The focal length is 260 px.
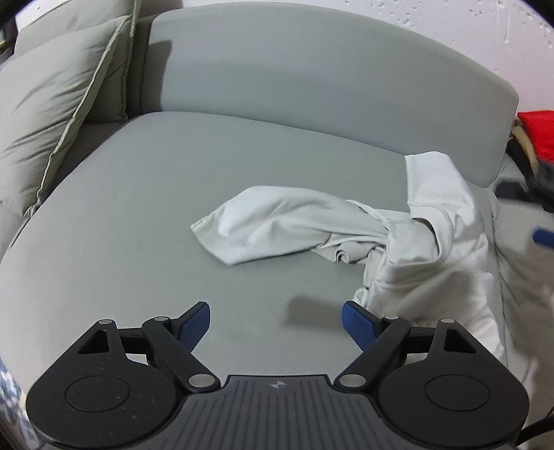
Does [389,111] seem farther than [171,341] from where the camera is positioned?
Yes

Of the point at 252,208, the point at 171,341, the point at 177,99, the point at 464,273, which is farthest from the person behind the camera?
the point at 177,99

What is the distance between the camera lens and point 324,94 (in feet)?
1.50

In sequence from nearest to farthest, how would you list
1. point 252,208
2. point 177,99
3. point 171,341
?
point 171,341 < point 252,208 < point 177,99

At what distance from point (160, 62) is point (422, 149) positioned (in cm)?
66.3

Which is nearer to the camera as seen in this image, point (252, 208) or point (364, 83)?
point (252, 208)

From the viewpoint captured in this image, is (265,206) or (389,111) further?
(389,111)

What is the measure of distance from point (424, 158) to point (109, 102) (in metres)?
0.72

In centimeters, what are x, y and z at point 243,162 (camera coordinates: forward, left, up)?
(41.1, 5.7, 13.3)

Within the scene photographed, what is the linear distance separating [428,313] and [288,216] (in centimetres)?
21.4

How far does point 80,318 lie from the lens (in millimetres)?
243

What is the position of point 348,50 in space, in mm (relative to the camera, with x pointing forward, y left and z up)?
(396, -141, 386)

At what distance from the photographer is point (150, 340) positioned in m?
0.08

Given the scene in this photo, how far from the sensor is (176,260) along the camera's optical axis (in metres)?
0.30

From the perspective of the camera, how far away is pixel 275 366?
237 mm

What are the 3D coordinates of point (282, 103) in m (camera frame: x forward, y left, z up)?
(0.491, -0.009, 0.296)

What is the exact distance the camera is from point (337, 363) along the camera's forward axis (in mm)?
237

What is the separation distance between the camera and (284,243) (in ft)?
1.04

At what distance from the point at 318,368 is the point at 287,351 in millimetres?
36

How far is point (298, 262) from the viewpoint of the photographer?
12.03 inches

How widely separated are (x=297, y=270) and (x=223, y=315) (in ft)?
0.33

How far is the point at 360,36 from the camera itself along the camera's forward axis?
0.37 metres

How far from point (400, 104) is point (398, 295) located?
0.39 m
